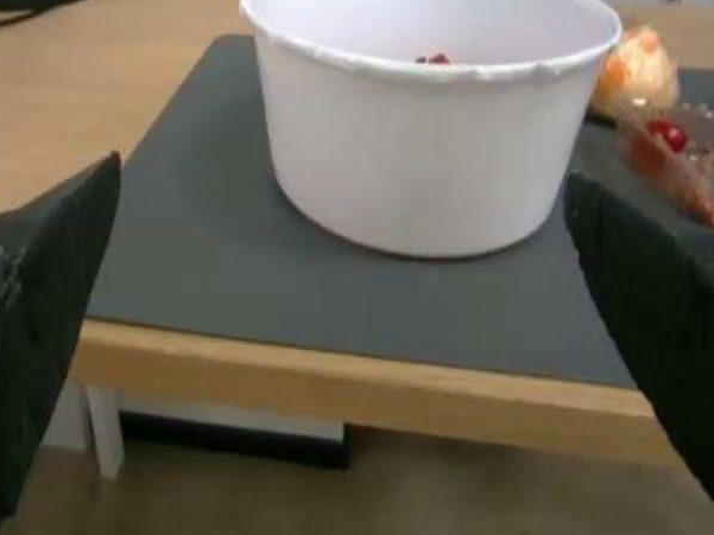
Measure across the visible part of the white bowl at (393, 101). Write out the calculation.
Real size ≈ 17.9 cm
Edge pixels: (262, 84), (579, 126)
Size in the image = sqrt((579 - 262)^2 + (126 - 84)^2) = 320 px
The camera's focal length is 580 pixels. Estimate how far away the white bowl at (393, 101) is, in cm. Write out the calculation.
Depth = focal length * real size / size in the image = 580 * 17.9 / 320 = 32.4 cm
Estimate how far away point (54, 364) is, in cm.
10.0
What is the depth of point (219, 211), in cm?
37.2
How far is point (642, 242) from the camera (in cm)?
9.6
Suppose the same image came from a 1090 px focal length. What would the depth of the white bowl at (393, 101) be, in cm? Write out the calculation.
Depth = focal length * real size / size in the image = 1090 * 17.9 / 320 = 61.0 cm
